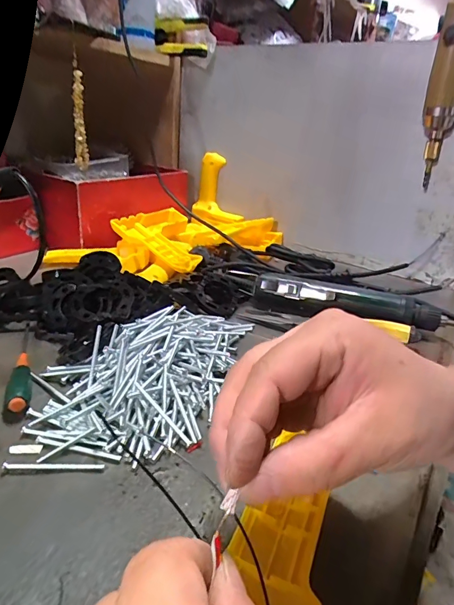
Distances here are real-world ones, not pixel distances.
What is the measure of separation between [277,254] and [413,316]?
22.8 cm

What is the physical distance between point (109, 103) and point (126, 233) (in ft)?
1.056

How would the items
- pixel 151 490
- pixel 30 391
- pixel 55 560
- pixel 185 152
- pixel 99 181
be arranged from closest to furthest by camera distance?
1. pixel 55 560
2. pixel 151 490
3. pixel 30 391
4. pixel 99 181
5. pixel 185 152

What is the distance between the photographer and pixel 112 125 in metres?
0.778

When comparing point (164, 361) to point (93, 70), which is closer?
point (164, 361)

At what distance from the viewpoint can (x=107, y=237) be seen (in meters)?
0.622

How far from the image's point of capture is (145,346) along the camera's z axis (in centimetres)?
34.9

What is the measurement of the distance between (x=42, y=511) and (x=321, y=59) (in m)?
0.731

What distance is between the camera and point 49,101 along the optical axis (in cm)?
74.9

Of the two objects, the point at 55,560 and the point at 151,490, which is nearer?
the point at 55,560

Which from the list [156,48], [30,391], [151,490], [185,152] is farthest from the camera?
[185,152]

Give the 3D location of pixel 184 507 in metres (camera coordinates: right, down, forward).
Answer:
(-0.024, 0.115, 0.223)

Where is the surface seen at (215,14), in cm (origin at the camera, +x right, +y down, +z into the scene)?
(-3.1, -74.6, 103.2)

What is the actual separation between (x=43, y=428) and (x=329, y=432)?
214 millimetres

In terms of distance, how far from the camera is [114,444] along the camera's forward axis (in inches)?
10.47

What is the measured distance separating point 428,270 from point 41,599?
0.640 meters

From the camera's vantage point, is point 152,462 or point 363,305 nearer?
point 152,462

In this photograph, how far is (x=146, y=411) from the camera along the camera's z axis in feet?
0.949

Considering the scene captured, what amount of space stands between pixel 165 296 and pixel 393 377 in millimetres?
295

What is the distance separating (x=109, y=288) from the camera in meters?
0.403

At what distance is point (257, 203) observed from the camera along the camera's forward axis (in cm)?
96.1

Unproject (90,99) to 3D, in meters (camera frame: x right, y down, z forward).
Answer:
(-0.259, -0.385, 0.755)

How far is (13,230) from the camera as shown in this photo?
0.613 metres
